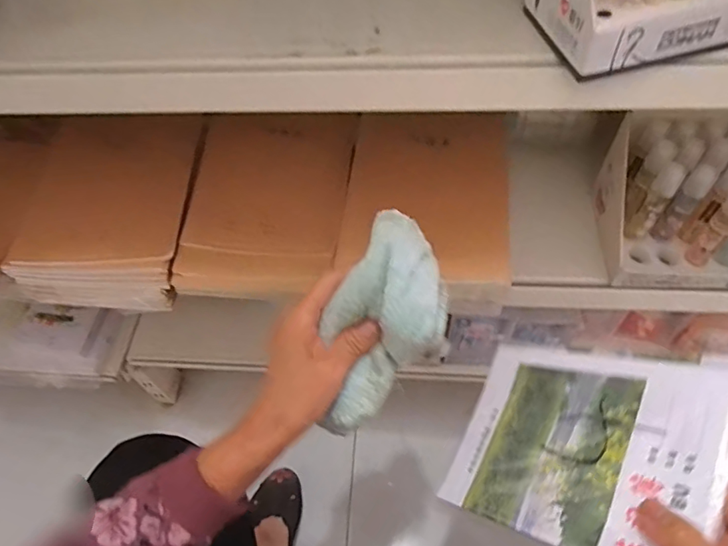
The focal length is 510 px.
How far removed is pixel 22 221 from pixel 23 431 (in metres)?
0.556

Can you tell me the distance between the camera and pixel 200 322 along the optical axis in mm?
861

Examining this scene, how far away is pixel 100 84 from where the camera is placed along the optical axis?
438 mm

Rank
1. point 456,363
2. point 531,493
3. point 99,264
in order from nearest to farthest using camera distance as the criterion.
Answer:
point 531,493 → point 99,264 → point 456,363

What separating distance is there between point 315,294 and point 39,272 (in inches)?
15.03

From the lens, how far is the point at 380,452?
85.2 centimetres

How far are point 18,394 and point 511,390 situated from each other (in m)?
0.975

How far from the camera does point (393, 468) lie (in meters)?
0.834

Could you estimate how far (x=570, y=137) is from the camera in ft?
2.240

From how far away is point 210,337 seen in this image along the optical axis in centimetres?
86.8

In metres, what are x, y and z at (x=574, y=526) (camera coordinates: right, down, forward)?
(0.144, 0.173, 0.328)

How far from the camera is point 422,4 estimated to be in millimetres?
515

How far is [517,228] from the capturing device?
0.741 metres

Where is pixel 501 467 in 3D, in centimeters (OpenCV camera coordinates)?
(10.8, 15.4, 38.6)

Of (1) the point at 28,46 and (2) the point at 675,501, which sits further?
(1) the point at 28,46

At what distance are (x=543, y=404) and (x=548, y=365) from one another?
0.109 ft

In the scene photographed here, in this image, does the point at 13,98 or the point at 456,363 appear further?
the point at 456,363

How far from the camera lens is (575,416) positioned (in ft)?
1.238

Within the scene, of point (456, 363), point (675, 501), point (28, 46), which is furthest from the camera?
point (456, 363)

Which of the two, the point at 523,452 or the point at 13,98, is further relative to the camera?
the point at 13,98

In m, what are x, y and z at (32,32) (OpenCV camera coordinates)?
(-0.256, -0.182, 0.427)

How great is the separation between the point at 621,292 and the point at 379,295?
38.6 cm

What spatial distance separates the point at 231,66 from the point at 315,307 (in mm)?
202
